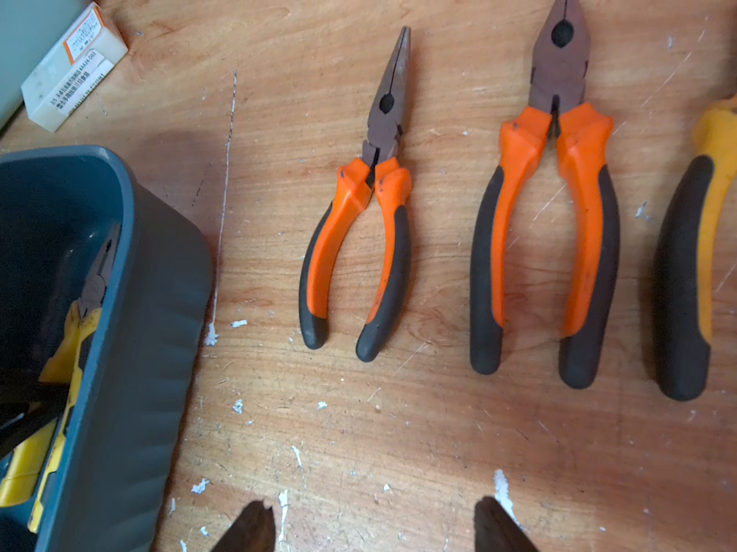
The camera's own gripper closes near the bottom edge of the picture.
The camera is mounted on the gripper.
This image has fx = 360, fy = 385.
fingertips—the pliers seen at (733, 130) distance in centimeters? Just the number.
Answer:
17.4
